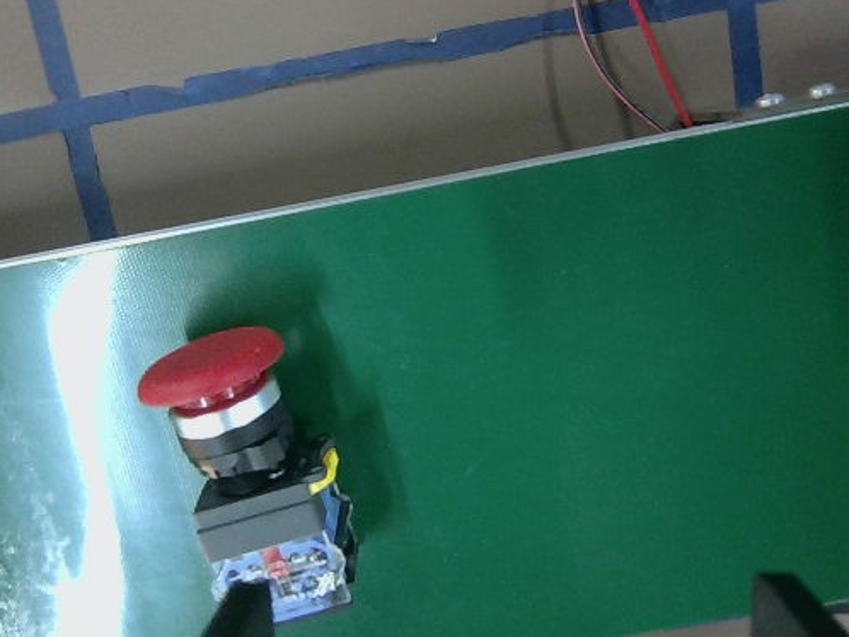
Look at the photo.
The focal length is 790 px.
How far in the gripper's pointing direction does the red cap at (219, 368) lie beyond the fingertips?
~45 mm
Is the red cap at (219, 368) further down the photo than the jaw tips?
No
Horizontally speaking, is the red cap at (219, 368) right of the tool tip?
No
